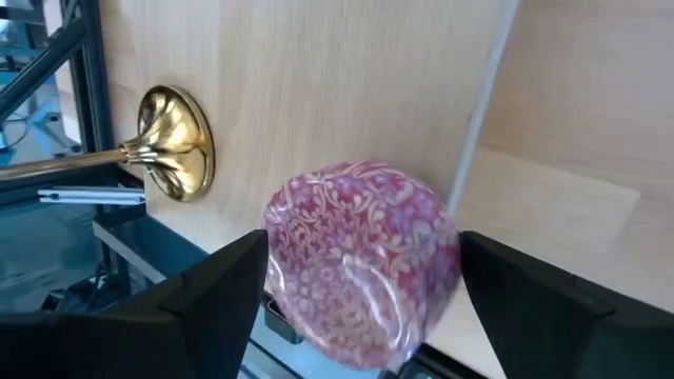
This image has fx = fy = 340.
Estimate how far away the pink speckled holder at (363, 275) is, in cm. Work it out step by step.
Physical size: about 6.2 cm
Edge pixels: (273, 197), (440, 316)
Size in the image = sqrt((440 - 273)^2 + (316 - 197)^2) = 205 px
Depth = focal length * physical size / size in the image = 340 * 6.2 / 205 = 10.3 cm
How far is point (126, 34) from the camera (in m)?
0.458
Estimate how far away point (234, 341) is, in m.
0.080
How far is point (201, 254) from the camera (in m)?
0.209
